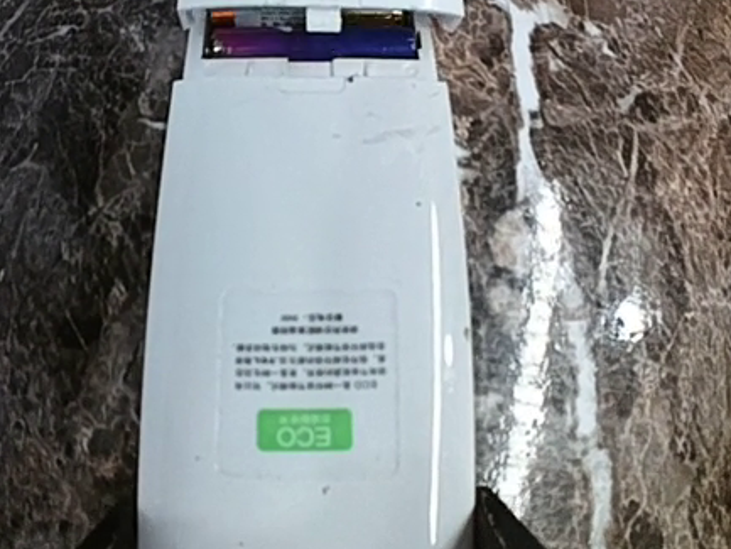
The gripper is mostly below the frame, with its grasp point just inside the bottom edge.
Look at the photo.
Question: how far forward along the approach axis is the blue-purple battery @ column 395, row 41 relative to the finger tips
(a) 6 centimeters
(b) 9 centimeters
Answer: a

Question: As seen by the hand camera, should the hand move up or down to line up on the blue-purple battery?
(a) down
(b) up
Answer: b

Question: Say whether the blue-purple battery is left of the gripper.
(a) Yes
(b) No
Answer: b

